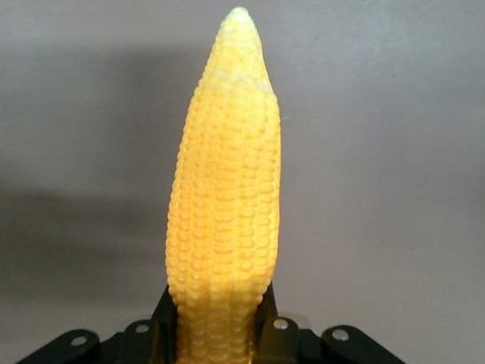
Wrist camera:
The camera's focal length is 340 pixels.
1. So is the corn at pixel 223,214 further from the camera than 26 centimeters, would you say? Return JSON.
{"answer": false}
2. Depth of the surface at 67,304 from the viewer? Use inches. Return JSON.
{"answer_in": 15.6}
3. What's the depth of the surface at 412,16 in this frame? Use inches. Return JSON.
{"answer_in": 11.2}
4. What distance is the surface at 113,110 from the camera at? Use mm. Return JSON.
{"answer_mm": 317}
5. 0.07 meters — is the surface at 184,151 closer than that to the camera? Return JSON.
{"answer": false}
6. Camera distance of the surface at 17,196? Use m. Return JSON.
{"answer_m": 0.349}
